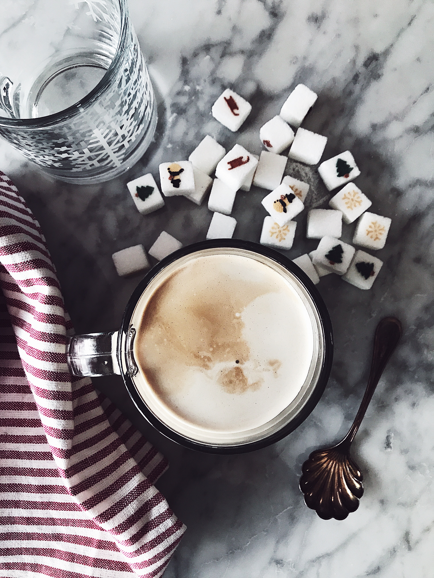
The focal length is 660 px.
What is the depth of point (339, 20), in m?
0.321
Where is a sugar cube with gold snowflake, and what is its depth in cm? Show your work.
Location: (350, 203)
Edge pixels: (332, 197), (367, 208)
Span in the image = √((367 - 332)² + (208 - 197)²) = 37 px
Real span ≈ 1.8 cm
Depth = focal length · real span / span in the image = 660 · 1.8 / 37 = 32.1 cm
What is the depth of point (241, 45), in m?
0.322
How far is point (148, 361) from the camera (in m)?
0.275
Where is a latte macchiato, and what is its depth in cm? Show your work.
Location: (223, 344)
Edge pixels: (155, 414), (289, 275)
Span in the image = √((289 - 155)² + (414 - 275)²) = 193 px
Real span ≈ 8.0 cm
Depth = focal length · real span / span in the image = 660 · 8.0 / 193 = 27.4 cm
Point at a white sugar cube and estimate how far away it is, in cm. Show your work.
Location: (236, 167)
Edge pixels: (224, 183), (247, 151)
Span in the image = √((247 - 224)² + (183 - 151)²) = 39 px
Real span ≈ 1.8 cm
Depth = focal length · real span / span in the image = 660 · 1.8 / 39 = 30.5 cm
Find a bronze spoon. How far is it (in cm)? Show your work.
Location: (336, 461)
Edge pixels: (320, 517), (393, 317)
Span in the image = √((393 - 320)² + (517 - 317)²) = 213 px
Real span ≈ 9.8 cm
Depth = focal length · real span / span in the image = 660 · 9.8 / 213 = 30.4 cm
